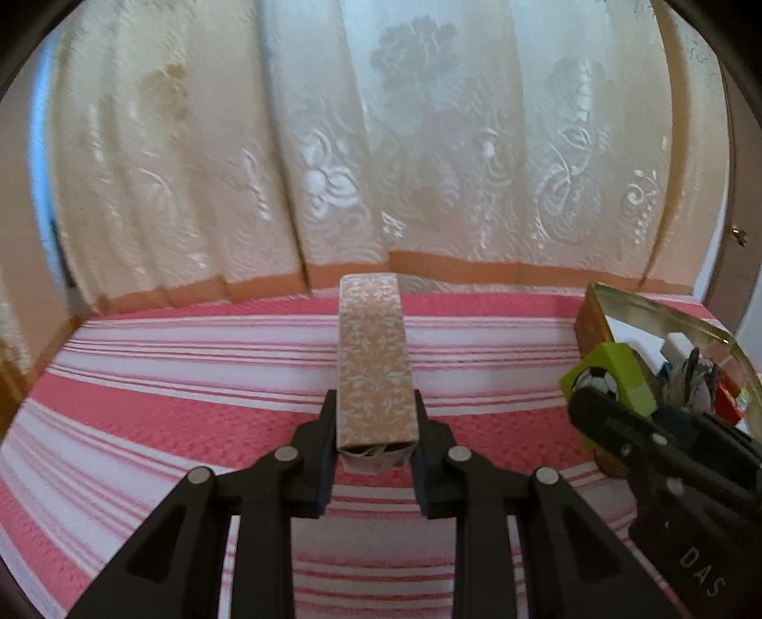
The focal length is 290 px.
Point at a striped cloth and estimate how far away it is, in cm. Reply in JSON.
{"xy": [144, 398], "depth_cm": 19.3}
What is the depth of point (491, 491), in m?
0.061
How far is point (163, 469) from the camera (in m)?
0.142
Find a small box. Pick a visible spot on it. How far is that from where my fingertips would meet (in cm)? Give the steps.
Where the fingertips would meet: at (372, 401), depth: about 13.1 cm
Small box: at (376, 422), depth: about 8.6 cm
Forward = object depth - fingertip depth = 8.6 - 13.1 = -4.5 cm
Right of the fingertips: about 0.2 cm
Down from the fingertips: about -0.5 cm
Total distance = sqrt(forward^2 + right^2 + down^2) = sqrt((-4.5)^2 + 0.2^2 + (-0.5)^2) = 4.5 cm
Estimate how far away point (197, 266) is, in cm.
29.1
